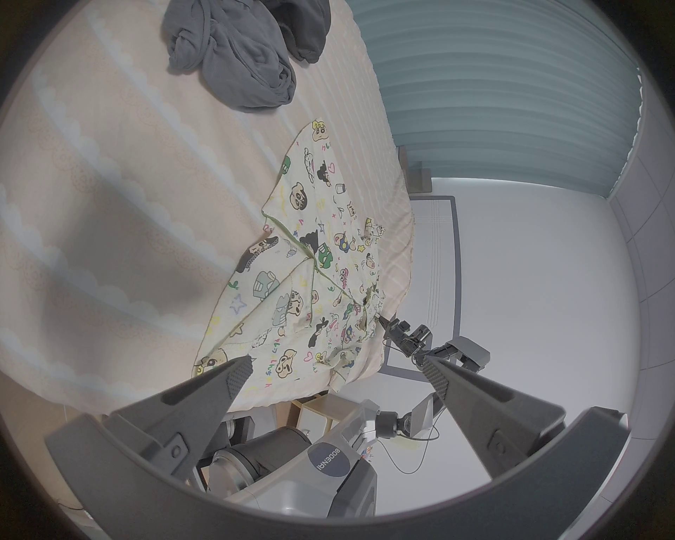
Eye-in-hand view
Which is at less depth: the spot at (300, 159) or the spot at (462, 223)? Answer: The spot at (300, 159)
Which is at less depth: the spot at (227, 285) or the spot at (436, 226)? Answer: The spot at (227, 285)
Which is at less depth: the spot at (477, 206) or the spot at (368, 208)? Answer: The spot at (368, 208)
